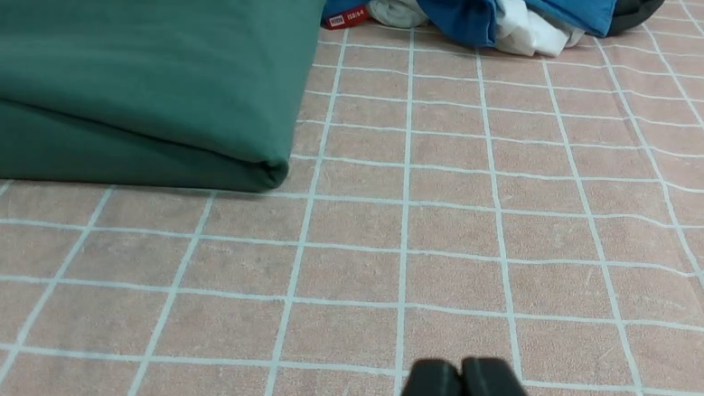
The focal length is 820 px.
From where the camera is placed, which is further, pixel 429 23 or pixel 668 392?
pixel 429 23

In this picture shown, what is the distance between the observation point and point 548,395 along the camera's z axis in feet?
1.00

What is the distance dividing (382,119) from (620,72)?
193 millimetres

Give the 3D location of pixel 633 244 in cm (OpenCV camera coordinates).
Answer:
(13.7, 2.3, 38.9)

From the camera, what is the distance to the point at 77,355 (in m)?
0.31

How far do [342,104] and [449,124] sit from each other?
0.07m

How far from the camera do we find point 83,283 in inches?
13.59

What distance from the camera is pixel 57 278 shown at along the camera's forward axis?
348 millimetres

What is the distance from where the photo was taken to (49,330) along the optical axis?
1.058 feet

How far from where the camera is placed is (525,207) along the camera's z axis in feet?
1.35

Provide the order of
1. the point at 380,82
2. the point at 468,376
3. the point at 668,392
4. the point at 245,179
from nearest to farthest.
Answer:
the point at 468,376 < the point at 668,392 < the point at 245,179 < the point at 380,82

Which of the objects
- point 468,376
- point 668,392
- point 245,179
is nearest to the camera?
point 468,376

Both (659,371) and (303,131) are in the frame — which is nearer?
(659,371)

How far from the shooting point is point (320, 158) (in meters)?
0.44

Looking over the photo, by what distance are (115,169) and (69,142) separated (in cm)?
2.3

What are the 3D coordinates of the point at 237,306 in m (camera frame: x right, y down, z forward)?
(-0.046, 0.044, 0.338)

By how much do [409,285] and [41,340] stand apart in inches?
5.72

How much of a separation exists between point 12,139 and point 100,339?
123 mm

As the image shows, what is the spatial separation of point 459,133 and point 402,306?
16.0 cm

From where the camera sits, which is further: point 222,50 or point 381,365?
point 222,50

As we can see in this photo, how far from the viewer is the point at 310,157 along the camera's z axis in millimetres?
437

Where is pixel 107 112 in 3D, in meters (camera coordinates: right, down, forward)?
(-0.109, -0.038, 0.383)

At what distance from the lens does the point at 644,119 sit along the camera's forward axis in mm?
503
